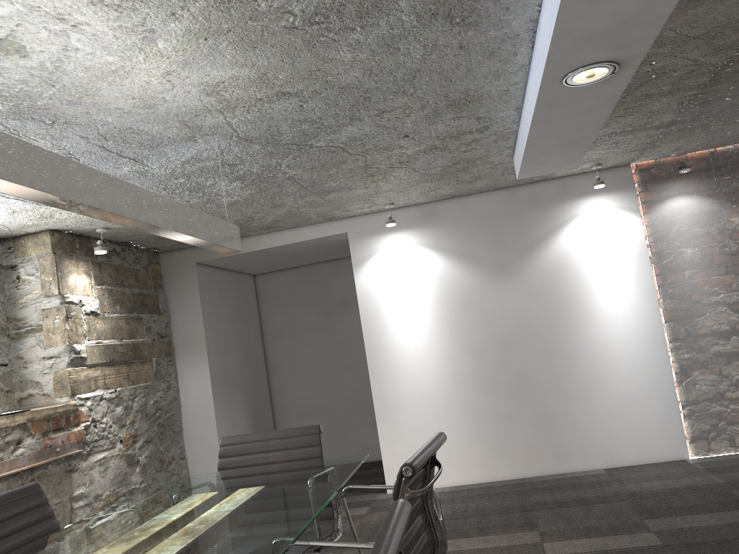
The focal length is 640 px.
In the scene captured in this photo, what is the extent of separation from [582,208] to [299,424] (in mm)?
3438

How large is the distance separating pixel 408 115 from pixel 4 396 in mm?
2926

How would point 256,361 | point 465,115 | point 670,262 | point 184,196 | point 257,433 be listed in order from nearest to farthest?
point 257,433
point 465,115
point 184,196
point 670,262
point 256,361

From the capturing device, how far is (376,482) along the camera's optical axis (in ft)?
17.3

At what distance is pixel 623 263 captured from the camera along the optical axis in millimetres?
4674

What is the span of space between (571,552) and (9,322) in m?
3.49

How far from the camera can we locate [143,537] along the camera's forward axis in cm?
182

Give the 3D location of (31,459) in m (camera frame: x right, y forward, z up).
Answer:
(-1.80, 3.41, -0.97)

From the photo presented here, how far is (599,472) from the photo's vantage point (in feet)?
14.9

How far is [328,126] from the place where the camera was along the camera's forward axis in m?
2.91

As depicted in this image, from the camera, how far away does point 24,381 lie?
12.9 ft

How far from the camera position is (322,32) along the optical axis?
2046 millimetres

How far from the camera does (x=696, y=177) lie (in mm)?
3471

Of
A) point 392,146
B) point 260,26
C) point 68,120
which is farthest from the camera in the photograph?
point 392,146

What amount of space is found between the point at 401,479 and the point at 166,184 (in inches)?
92.6

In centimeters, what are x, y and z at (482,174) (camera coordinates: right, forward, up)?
(77, 434, 69)

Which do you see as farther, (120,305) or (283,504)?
(120,305)

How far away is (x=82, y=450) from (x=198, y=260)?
1.90 metres

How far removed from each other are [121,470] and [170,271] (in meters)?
1.70

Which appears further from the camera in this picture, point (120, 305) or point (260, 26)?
point (120, 305)

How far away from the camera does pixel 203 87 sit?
2.31m

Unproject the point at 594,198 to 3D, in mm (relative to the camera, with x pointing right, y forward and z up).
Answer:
(1667, 4744, 580)

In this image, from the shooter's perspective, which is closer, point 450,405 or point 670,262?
point 670,262
